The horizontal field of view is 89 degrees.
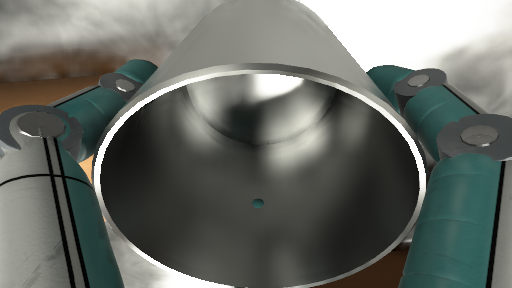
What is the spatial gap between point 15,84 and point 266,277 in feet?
0.864

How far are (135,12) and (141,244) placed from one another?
0.576 feet

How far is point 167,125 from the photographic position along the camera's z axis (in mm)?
146

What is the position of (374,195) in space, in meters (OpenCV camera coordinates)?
(0.052, 0.023, 0.114)

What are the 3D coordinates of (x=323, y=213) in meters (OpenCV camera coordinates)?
(0.036, 0.038, 0.140)

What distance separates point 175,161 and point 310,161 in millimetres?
87

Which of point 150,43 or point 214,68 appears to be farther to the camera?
point 150,43

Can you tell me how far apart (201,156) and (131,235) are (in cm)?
7.6

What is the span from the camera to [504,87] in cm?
22.6

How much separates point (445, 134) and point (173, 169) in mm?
123

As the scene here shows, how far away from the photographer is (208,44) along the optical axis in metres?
0.076

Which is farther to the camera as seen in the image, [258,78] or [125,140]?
[258,78]

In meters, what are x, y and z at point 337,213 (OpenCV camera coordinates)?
(0.042, 0.036, 0.133)

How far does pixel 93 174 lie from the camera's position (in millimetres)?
79

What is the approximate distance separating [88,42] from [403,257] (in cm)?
38.7

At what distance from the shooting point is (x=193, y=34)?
10.4cm

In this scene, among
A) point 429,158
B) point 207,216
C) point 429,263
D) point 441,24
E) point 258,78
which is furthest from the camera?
point 429,158

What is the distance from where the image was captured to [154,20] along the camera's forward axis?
20.2cm

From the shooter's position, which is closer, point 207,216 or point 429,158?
point 207,216

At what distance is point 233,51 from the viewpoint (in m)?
0.065

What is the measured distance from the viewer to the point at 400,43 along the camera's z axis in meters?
0.207

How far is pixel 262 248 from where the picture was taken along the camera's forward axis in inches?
5.45

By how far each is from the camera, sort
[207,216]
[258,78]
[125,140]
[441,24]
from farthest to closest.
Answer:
[441,24] → [258,78] → [207,216] → [125,140]
